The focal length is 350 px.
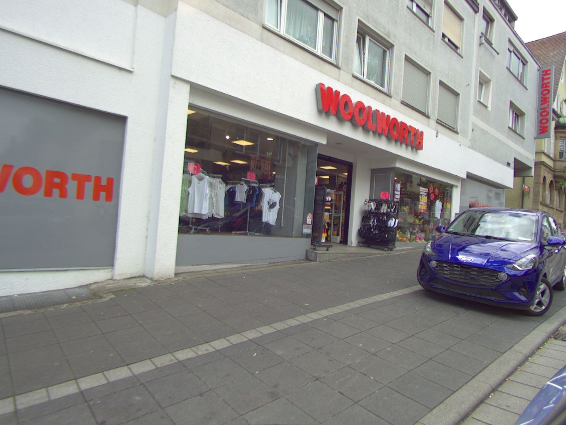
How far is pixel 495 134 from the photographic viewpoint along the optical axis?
16.0 metres

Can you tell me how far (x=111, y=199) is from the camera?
569 cm

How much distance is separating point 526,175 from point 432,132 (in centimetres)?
1621

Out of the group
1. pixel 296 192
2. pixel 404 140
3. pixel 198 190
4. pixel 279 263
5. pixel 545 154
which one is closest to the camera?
pixel 198 190

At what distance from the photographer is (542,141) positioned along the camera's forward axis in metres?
23.1

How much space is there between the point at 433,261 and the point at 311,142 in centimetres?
440

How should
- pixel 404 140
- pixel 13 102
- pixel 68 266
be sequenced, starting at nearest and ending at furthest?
1. pixel 13 102
2. pixel 68 266
3. pixel 404 140

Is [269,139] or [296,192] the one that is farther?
[269,139]

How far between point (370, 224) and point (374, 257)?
2.63 metres

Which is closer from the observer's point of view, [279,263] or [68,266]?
[68,266]

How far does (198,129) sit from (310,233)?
4601 millimetres

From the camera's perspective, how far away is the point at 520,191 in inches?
937

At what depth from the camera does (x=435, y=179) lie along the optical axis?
15.0 m

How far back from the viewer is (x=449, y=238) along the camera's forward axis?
573 centimetres

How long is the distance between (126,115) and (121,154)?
62 cm

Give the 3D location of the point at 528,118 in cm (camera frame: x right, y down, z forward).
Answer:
(1331, -490, 1928)

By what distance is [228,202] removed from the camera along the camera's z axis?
331 inches

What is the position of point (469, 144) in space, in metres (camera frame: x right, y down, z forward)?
(7.41, -2.61, 14.08)

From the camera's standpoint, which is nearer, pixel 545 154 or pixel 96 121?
pixel 96 121

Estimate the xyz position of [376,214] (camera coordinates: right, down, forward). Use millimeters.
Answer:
(2929, 69, 11083)

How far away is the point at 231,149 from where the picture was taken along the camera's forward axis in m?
12.7

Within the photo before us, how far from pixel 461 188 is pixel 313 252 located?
29.7ft

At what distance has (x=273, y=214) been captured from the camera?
837 centimetres
